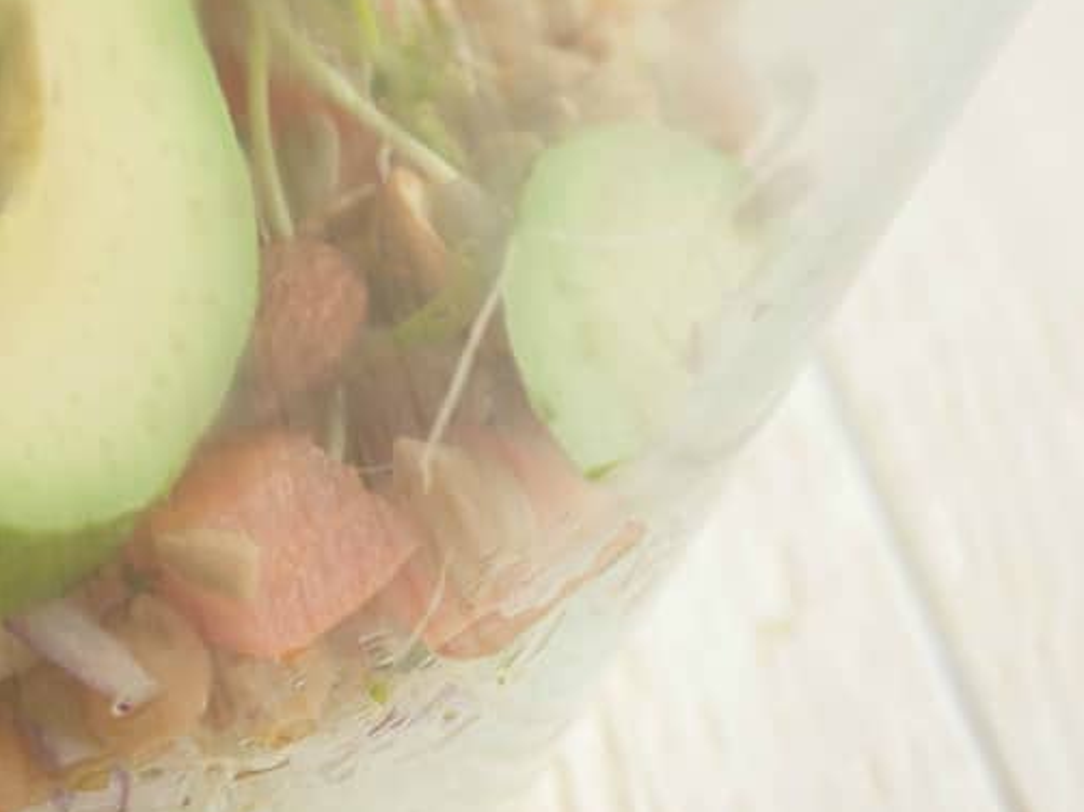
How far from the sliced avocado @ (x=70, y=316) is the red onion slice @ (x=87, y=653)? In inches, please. I'd say 1.7 inches.
